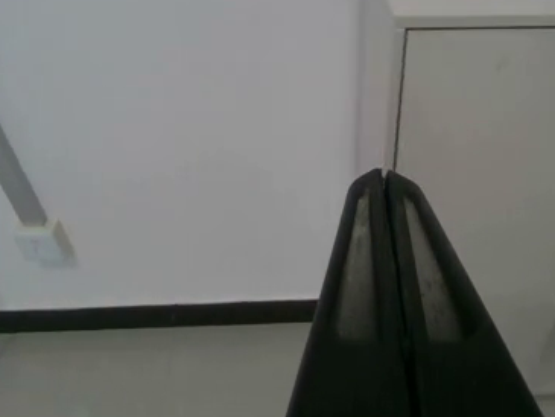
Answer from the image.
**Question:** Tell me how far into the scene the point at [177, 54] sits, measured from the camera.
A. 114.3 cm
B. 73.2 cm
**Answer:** B

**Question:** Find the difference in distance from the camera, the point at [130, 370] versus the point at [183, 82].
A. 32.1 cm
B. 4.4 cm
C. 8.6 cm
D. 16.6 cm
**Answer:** A

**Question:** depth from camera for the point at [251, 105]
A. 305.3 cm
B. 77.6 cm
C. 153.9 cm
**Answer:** B

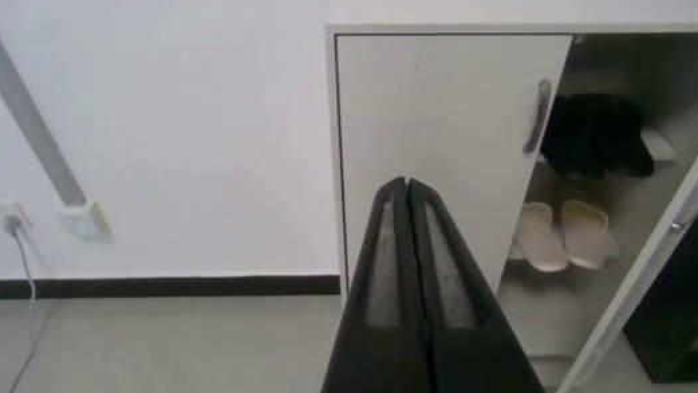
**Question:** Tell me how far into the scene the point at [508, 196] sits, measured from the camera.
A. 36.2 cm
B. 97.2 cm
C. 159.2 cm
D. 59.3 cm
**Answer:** D

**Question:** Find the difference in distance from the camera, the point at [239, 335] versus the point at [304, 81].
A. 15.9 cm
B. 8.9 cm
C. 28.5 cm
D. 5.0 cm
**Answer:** C

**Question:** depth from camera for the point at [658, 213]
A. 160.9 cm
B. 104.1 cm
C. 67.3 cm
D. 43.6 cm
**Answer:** C

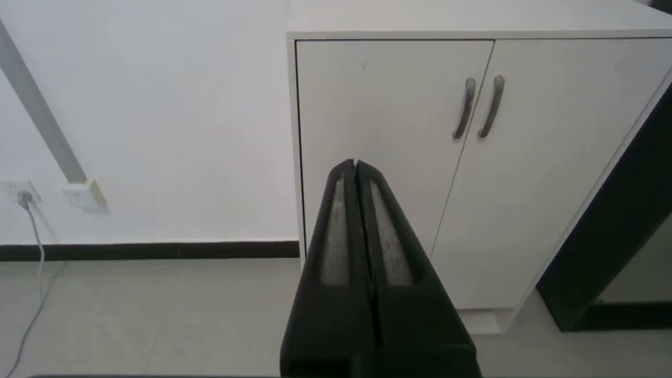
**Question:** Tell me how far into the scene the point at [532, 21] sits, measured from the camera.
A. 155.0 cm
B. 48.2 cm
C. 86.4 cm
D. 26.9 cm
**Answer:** B

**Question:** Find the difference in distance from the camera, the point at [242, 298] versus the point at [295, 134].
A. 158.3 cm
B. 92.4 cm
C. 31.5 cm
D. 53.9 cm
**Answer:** D

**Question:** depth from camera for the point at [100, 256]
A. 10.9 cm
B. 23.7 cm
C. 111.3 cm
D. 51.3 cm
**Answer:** C

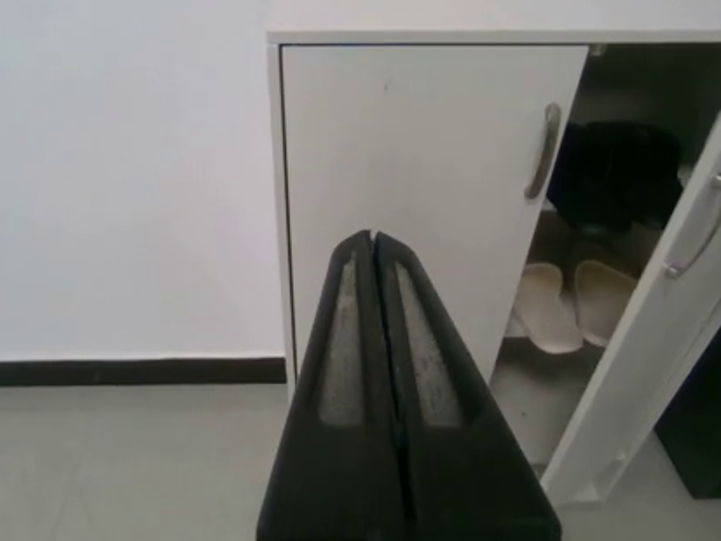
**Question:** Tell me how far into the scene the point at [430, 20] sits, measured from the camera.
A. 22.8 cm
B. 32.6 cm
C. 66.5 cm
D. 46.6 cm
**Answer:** D

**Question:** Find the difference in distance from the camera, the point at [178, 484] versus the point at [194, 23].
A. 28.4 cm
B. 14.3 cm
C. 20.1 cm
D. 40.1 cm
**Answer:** A

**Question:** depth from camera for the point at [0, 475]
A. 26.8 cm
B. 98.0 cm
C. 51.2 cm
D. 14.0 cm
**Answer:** B

